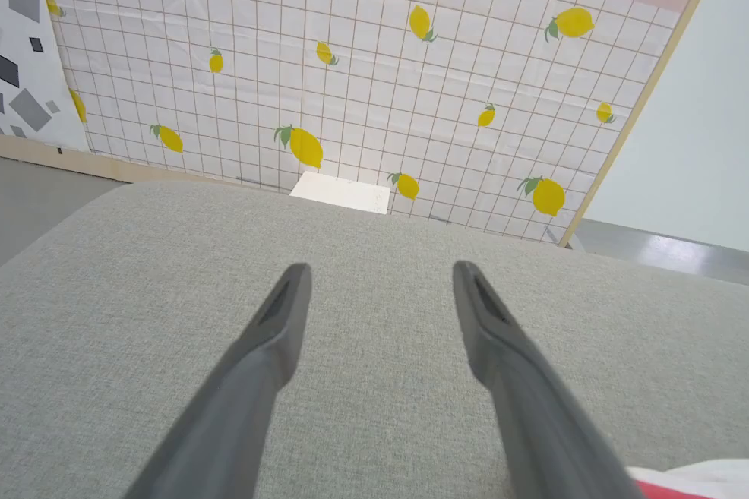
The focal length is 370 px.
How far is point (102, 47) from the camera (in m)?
0.78
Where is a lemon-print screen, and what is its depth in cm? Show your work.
Location: (339, 87)
Edge pixels: (88, 116), (636, 116)
Apparent size = 636 - 88 = 548 px
True size ~ 123.4 cm
Depth = focal length * true size / apparent size = 370 * 123.4 / 548 = 83.3 cm
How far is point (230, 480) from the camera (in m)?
0.06
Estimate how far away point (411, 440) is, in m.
0.20
